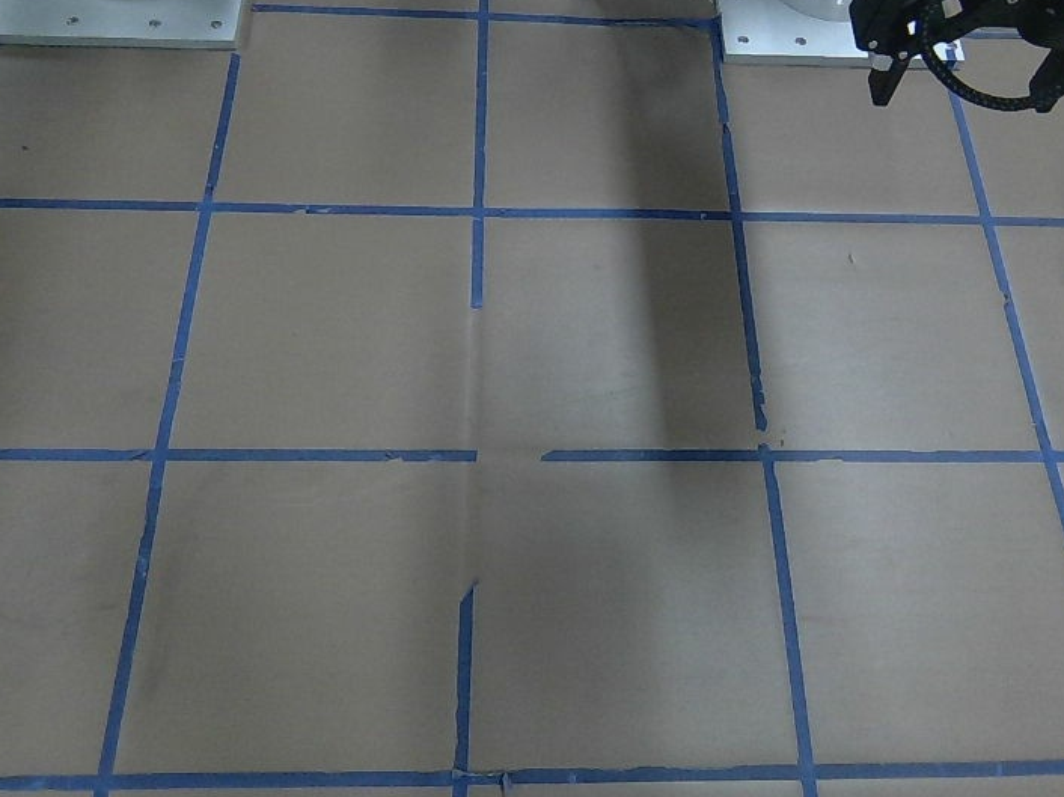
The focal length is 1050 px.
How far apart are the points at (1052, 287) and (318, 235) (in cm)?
66.8
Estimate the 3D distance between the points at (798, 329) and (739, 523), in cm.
19.2
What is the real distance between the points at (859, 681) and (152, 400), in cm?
59.7
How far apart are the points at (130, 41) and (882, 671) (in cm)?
89.3
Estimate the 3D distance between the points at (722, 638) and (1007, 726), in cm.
21.3
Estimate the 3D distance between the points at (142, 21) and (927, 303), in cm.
80.5
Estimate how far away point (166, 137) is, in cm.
99.3
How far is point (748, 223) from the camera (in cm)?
98.1
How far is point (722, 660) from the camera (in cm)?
77.8
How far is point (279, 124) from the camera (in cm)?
101.2
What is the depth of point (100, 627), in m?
0.771
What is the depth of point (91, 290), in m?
0.907
